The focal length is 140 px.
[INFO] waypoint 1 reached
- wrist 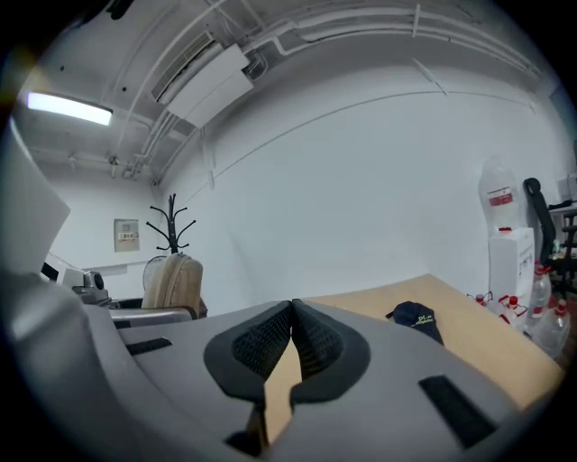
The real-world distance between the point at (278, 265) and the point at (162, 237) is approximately 9 feet.
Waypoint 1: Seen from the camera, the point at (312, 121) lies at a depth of 3 feet.
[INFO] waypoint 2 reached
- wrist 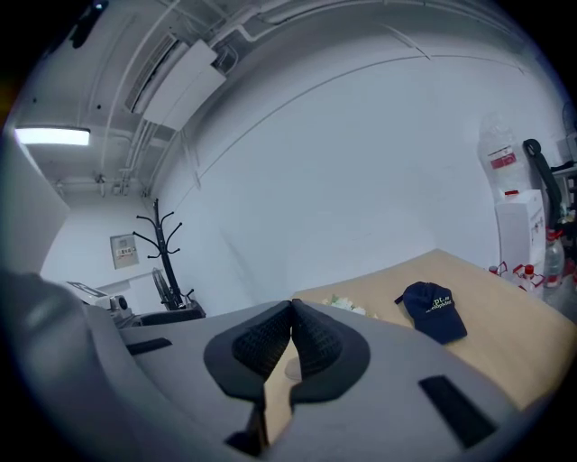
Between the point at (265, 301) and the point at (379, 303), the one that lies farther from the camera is the point at (265, 301).
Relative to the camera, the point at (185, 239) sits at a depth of 6 feet.
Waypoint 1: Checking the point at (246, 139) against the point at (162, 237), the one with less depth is the point at (246, 139).
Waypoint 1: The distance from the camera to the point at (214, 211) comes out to 5 feet.
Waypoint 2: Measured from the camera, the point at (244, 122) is 4 feet away.
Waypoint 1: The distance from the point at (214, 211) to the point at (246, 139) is 3 feet.
